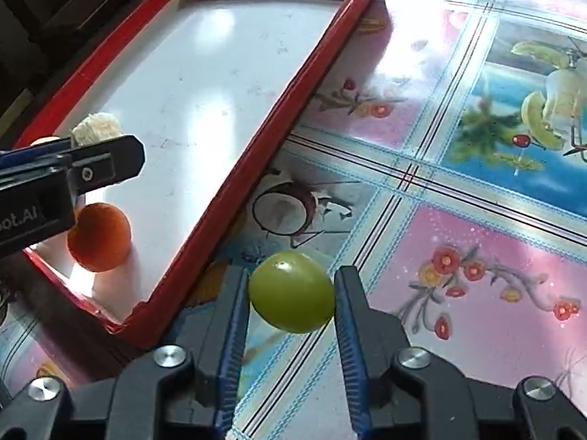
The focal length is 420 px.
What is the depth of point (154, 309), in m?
0.165
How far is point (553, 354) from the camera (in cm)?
12.8
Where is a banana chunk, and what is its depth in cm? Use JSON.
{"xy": [95, 129], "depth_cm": 18.0}
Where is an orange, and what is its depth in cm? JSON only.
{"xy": [99, 237], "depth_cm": 19.3}
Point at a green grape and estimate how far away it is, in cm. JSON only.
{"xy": [293, 302], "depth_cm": 11.2}
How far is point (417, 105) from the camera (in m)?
0.221
